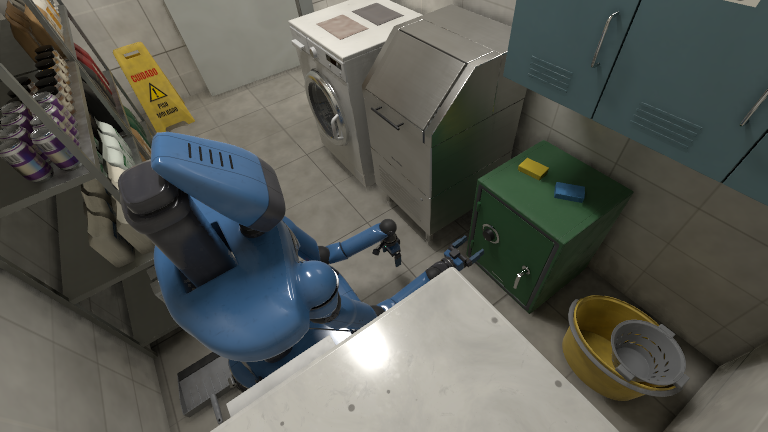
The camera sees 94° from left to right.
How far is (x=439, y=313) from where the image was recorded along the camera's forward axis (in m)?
0.784

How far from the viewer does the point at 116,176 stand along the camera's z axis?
141.1cm

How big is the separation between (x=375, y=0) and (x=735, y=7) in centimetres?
175.8

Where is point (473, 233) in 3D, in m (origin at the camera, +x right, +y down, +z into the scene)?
(0.427, 0.083, 1.703)

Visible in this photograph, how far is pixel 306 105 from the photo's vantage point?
2.957 metres

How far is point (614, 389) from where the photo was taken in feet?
4.295

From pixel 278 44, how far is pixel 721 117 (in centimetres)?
322.5

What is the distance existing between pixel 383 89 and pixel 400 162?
339 mm

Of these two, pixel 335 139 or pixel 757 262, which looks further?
pixel 335 139

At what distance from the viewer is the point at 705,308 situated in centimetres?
136.2

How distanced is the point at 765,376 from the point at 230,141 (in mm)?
3001

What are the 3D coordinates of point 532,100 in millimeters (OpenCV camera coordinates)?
(649, -505, 1562)

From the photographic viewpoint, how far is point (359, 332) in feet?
2.536

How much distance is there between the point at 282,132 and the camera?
2.738m

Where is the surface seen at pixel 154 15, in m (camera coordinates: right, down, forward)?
(-1.763, -1.540, 2.744)

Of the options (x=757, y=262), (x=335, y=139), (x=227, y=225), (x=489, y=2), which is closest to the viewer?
(x=227, y=225)

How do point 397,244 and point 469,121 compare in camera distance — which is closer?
point 469,121

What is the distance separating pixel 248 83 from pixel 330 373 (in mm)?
3172

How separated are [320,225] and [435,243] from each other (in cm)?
67.8

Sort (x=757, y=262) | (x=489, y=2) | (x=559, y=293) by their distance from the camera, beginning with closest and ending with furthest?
(x=757, y=262)
(x=489, y=2)
(x=559, y=293)

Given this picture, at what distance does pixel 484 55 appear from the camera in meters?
1.311

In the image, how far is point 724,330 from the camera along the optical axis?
4.400 feet

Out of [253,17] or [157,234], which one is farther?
[253,17]
